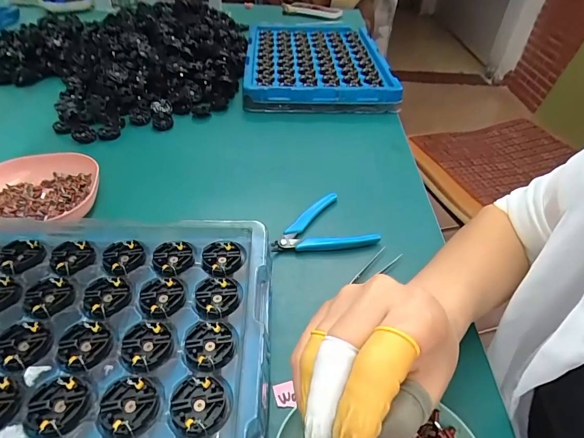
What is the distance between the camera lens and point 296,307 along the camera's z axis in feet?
1.14

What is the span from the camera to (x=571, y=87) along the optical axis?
99.1 centimetres

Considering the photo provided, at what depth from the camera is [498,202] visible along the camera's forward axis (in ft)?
1.19

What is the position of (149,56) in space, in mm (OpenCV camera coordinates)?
(-247, -281, 648)

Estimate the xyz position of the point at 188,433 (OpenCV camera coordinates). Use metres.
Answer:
(-0.057, 0.118, 0.204)

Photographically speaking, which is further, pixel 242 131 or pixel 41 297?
pixel 242 131

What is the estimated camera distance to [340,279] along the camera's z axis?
37.4 cm

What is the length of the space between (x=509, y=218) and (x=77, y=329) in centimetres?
35.8

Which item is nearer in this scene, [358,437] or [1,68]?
[358,437]

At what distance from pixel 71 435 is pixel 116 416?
0.075 ft

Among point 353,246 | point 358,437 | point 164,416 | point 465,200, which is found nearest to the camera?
point 358,437

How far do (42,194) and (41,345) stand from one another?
0.27 m

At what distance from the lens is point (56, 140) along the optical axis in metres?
0.55

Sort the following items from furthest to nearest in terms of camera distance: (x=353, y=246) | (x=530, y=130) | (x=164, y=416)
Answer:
(x=530, y=130) > (x=353, y=246) > (x=164, y=416)

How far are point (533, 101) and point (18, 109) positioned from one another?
2.69 m

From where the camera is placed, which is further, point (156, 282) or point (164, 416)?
point (156, 282)

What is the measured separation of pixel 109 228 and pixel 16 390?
0.13 m

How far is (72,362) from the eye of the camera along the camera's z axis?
0.23 metres

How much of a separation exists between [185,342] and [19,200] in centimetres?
32.9

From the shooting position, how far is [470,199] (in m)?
0.91

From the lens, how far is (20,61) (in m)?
0.72

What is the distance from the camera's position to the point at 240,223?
313 millimetres

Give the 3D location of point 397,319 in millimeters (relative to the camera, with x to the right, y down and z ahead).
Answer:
(46, 44, 164)
